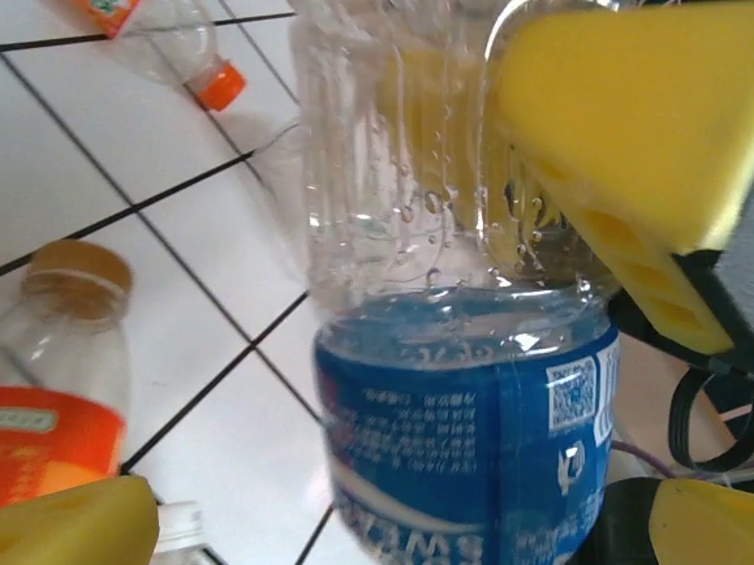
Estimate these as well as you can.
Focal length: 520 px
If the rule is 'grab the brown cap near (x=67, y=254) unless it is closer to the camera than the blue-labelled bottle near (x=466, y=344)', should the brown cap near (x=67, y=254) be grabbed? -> Yes.
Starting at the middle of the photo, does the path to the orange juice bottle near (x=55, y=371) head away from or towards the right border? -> Away from.
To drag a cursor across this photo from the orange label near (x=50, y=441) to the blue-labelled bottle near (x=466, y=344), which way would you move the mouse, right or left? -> Right.
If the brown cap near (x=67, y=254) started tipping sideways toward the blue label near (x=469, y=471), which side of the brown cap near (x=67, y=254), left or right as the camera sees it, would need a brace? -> Right.
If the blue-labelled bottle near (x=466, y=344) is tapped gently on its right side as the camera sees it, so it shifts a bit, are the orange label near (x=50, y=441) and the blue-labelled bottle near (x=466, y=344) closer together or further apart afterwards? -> Closer together.
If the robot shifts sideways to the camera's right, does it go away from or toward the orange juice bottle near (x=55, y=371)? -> Away from.
